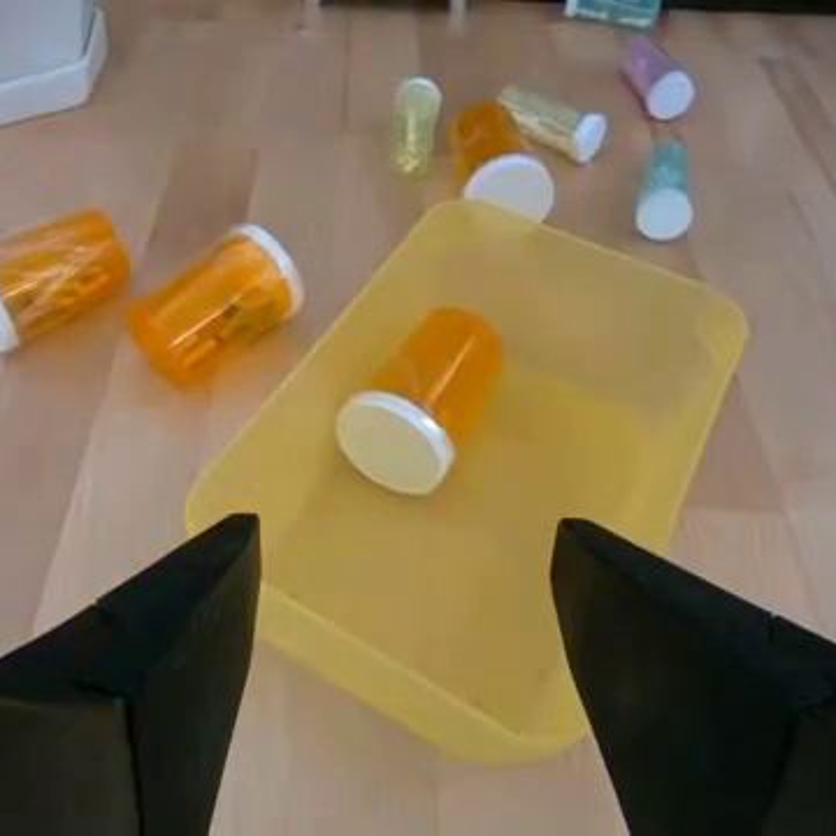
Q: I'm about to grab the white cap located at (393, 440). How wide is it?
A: 45 mm
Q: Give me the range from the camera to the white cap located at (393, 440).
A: 278 mm
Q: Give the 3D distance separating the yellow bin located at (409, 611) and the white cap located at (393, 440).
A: 62 mm
